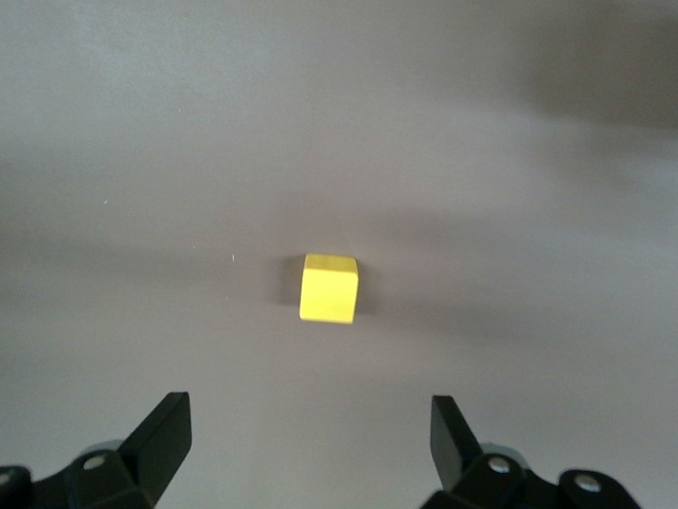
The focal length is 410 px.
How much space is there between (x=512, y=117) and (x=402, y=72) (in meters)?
0.112

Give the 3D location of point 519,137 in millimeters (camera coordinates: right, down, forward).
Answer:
(168, -112, 386)

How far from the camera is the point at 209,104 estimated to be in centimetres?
36.9

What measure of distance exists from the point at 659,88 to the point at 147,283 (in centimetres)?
52.7

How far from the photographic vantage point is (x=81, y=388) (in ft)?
1.479

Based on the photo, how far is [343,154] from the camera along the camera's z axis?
38.5 cm

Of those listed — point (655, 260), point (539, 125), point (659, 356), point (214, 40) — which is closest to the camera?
point (214, 40)

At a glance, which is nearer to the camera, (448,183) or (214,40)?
(214,40)

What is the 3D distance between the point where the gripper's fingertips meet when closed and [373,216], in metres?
0.263

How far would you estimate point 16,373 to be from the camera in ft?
1.453

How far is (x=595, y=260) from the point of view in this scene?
42.5 cm

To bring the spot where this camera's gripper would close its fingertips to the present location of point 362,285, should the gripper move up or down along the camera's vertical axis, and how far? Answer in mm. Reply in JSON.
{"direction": "up", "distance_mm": 29}

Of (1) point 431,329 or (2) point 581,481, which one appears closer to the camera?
(2) point 581,481

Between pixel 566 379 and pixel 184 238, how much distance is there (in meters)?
0.447

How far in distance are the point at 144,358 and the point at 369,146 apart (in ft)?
1.072

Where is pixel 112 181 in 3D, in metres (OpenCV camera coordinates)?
(-0.217, -0.070, 0.386)

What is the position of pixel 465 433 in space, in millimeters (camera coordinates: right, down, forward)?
(37, 52, 121)

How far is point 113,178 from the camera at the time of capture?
38.5 centimetres

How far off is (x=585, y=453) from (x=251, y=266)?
1.519ft

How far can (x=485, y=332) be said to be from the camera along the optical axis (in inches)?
17.57

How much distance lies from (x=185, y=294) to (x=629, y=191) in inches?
18.11

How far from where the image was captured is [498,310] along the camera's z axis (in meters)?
0.439

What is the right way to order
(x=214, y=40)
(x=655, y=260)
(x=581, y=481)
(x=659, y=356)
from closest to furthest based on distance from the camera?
(x=581, y=481) < (x=214, y=40) < (x=655, y=260) < (x=659, y=356)

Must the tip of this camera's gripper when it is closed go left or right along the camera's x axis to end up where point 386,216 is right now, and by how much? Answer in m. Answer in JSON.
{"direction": "right", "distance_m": 0.055}

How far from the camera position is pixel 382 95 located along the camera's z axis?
371 mm

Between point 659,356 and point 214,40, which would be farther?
point 659,356

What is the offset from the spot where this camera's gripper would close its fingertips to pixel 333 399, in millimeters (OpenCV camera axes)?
(1, 103, 302)
